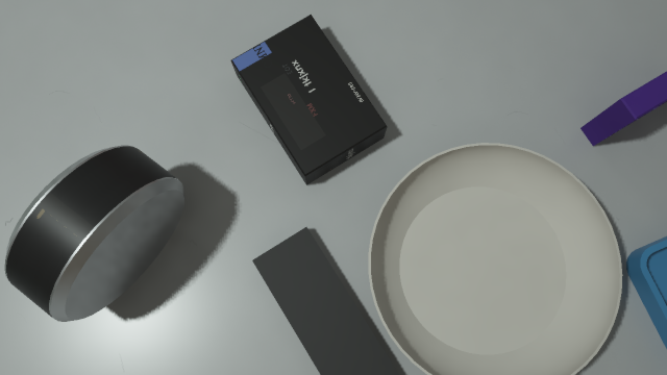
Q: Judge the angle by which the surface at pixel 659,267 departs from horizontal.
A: About 0 degrees.
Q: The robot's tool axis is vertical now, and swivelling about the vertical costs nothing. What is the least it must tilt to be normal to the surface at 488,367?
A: About 39 degrees.
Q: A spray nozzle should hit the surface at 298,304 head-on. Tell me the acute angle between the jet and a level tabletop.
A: About 90 degrees.
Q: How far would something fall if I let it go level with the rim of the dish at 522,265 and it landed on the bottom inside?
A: About 24 millimeters.
